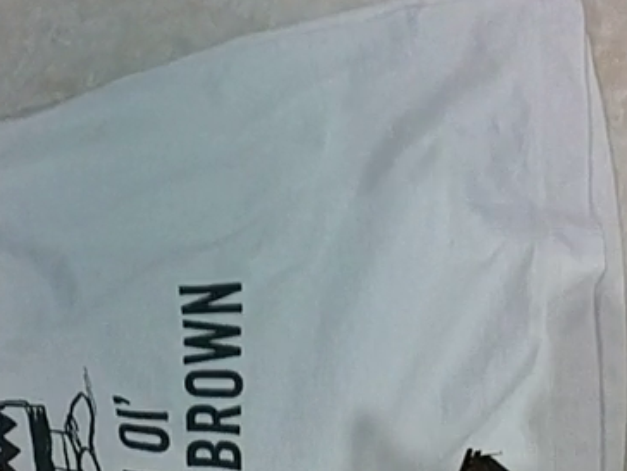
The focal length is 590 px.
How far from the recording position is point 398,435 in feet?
0.825

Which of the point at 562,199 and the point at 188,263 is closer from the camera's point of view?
the point at 562,199

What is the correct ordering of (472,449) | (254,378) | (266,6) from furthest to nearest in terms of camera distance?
1. (266,6)
2. (254,378)
3. (472,449)

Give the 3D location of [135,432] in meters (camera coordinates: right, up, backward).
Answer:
(-0.088, -0.102, -0.280)

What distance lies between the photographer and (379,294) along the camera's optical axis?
10.31 inches

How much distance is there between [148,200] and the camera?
295 millimetres

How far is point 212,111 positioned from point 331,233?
89 millimetres

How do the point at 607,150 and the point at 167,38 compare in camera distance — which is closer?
the point at 607,150

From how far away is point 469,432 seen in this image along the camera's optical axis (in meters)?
0.245

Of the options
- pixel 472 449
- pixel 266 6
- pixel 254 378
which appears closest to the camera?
pixel 472 449

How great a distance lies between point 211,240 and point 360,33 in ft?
0.414

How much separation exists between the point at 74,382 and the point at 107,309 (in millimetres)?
45

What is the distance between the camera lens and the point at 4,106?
329 millimetres

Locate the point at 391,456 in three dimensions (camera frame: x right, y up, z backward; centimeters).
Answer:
(3.7, -9.8, -25.1)

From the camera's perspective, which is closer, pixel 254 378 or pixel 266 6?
pixel 254 378

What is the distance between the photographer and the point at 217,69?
29.5cm

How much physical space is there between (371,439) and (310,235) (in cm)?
9.7

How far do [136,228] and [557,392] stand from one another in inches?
8.61

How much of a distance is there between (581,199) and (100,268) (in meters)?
0.240

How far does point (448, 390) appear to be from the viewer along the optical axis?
0.819 feet

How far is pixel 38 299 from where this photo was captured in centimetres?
30.4

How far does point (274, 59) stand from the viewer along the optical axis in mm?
288

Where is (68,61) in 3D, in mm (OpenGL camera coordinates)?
(-146, 105, -320)
